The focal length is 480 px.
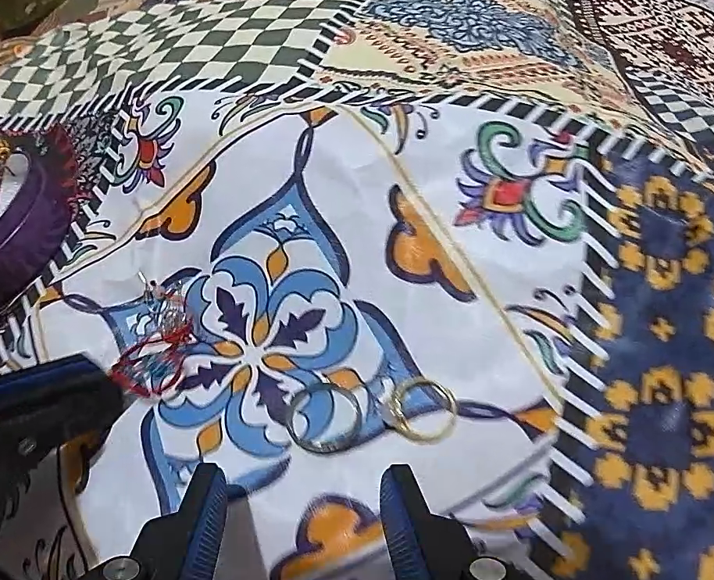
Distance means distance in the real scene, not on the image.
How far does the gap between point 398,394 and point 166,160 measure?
126mm

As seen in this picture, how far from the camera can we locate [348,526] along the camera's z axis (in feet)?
0.388

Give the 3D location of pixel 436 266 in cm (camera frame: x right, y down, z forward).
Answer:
(2.4, -0.7, 14.8)

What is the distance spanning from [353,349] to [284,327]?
23mm

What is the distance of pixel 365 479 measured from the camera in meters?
0.125

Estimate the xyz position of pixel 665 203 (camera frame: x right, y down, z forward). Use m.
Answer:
(0.108, -0.034, 0.142)

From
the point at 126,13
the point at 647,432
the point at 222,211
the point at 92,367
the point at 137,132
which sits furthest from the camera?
the point at 126,13

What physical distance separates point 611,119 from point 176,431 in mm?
190

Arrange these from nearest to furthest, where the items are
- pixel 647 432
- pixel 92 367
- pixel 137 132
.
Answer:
1. pixel 647 432
2. pixel 92 367
3. pixel 137 132

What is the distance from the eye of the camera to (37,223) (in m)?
0.167

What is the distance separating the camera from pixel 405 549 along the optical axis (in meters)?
0.090

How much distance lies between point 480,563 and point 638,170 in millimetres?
143

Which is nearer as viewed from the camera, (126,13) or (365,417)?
(365,417)

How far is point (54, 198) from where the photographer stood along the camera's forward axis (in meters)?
0.177

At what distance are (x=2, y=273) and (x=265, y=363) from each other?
12.0 centimetres

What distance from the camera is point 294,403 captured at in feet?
0.458

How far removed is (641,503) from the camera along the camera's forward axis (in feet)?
0.309

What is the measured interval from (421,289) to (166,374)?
0.086m

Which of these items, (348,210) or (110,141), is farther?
(110,141)

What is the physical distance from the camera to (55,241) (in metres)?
0.179

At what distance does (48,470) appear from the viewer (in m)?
0.125

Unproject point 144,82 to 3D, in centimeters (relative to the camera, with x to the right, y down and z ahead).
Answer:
(-9.5, -10.1, 19.7)

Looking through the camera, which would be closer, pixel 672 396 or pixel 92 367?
pixel 672 396
